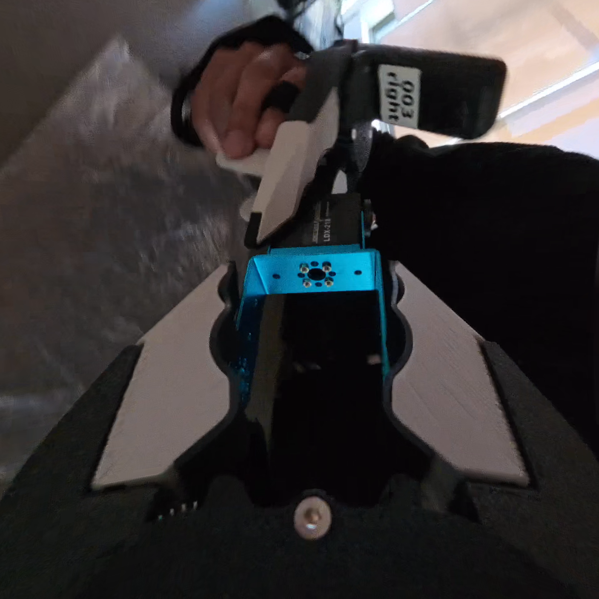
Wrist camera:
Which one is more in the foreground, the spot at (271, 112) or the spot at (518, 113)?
The spot at (271, 112)

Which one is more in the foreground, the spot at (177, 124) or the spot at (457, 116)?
The spot at (457, 116)

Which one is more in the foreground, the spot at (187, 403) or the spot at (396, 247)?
The spot at (187, 403)

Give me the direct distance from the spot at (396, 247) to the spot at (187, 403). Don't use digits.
Thirty-seven centimetres

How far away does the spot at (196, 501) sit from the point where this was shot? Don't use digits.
Seven centimetres

